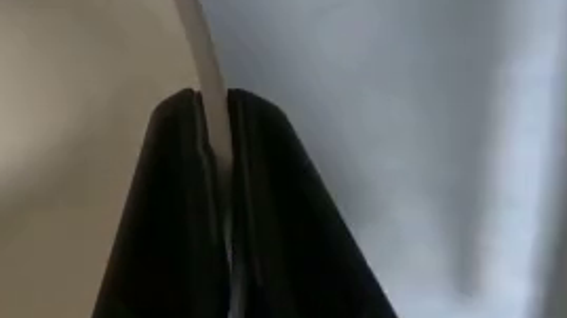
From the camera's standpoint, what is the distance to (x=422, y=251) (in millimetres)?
707

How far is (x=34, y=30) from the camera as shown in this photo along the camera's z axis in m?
0.17

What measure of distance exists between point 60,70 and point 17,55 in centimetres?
1.2

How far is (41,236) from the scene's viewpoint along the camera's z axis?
0.593 feet

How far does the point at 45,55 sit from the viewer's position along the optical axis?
170 millimetres

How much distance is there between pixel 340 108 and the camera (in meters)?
0.66

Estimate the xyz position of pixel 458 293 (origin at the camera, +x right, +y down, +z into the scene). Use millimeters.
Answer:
(168, 133, 724)

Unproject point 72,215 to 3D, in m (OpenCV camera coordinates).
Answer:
(-0.056, 0.015, 0.178)

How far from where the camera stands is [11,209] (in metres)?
0.18

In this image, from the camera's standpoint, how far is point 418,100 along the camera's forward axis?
657 millimetres

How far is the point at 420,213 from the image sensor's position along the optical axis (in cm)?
69.5

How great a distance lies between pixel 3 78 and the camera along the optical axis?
0.17m

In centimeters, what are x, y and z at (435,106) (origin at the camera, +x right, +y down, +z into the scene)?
(13.5, -4.9, 66.0)
